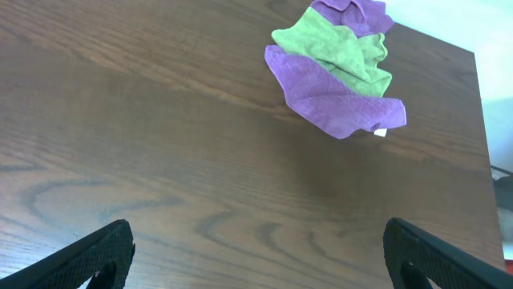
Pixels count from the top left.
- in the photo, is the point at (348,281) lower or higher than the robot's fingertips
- Lower.
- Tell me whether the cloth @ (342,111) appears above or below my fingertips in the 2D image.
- Above.
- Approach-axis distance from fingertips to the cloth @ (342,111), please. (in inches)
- 13.9 in.
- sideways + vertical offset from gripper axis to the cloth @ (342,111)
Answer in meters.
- 0.148 m right; 0.064 m down.
